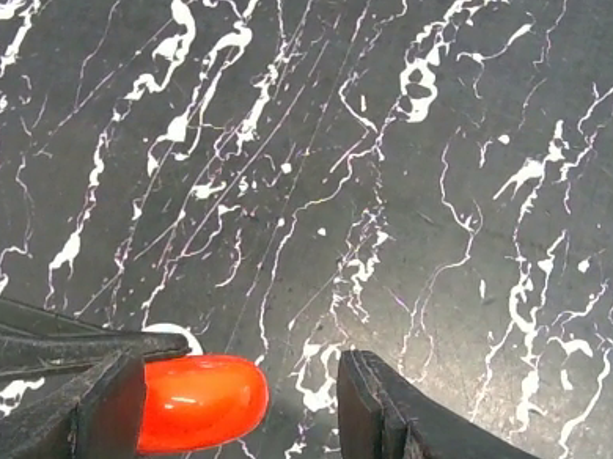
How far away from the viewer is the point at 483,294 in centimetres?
37.1

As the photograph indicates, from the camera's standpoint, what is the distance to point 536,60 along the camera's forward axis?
40.8 centimetres

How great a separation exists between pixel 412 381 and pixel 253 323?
102 mm

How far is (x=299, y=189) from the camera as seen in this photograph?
0.400 metres

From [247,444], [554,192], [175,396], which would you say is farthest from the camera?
[554,192]

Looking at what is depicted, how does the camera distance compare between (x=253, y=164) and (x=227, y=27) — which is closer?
(x=253, y=164)

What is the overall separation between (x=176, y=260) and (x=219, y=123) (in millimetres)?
96

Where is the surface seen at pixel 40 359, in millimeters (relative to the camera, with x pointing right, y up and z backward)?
(-71, -34, -157)

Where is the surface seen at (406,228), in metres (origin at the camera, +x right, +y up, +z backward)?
(0.061, 0.000, -0.386)

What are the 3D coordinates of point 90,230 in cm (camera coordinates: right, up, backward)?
(-14.4, -0.1, -40.7)

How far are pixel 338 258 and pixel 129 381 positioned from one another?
264mm

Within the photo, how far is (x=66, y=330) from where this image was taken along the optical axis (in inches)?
7.69

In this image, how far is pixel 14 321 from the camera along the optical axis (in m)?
0.195

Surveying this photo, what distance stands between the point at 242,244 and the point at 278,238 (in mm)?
23

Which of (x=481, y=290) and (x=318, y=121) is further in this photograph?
(x=318, y=121)

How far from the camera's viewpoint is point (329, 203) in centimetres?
39.6

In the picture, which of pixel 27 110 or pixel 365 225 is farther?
pixel 27 110

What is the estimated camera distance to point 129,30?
1.461 feet

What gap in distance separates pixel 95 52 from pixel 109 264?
0.156m

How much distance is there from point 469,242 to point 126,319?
0.719ft

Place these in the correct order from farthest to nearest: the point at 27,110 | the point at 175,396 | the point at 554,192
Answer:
the point at 27,110, the point at 554,192, the point at 175,396

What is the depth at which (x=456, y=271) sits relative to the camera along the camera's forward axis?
1.234ft

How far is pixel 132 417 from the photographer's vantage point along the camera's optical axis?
12.9 centimetres
